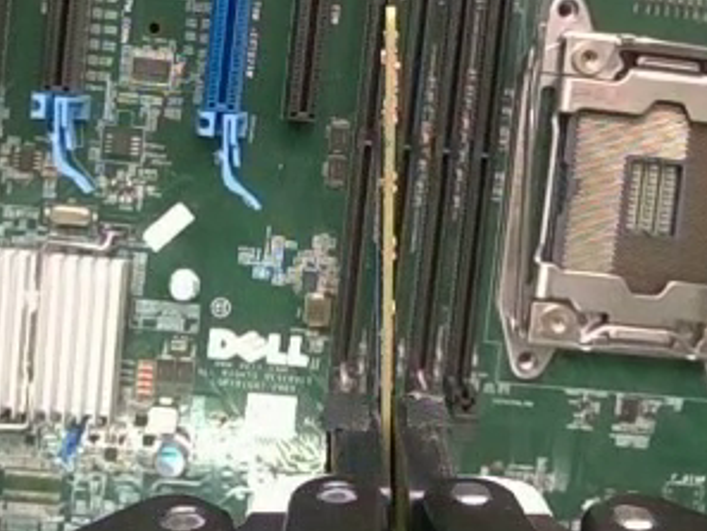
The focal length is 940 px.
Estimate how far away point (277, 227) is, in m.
0.25
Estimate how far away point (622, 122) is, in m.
0.25
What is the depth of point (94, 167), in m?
0.24
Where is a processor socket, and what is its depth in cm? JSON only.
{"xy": [653, 151], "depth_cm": 24.9}
